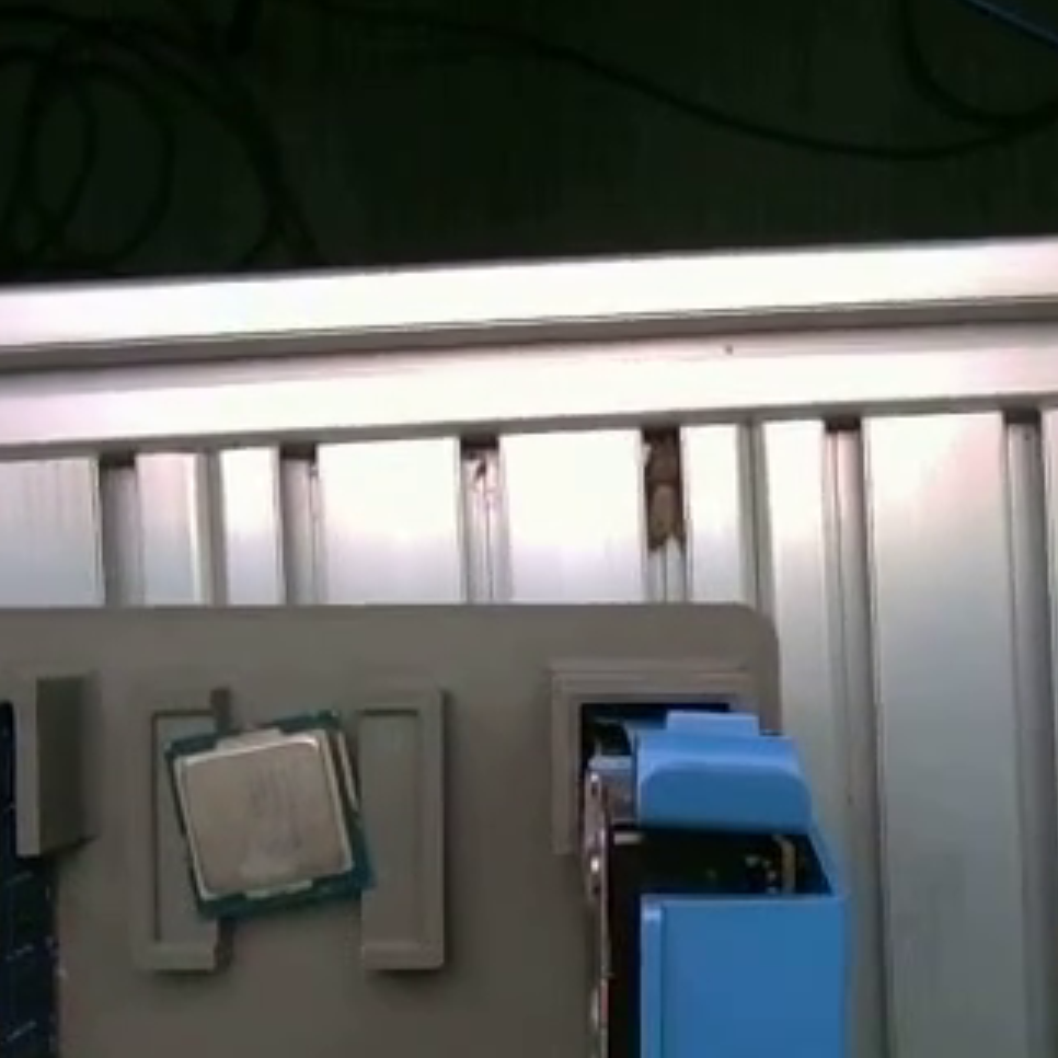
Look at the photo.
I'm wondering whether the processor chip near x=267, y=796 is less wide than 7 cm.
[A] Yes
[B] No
A
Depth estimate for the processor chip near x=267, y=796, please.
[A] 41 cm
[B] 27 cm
B
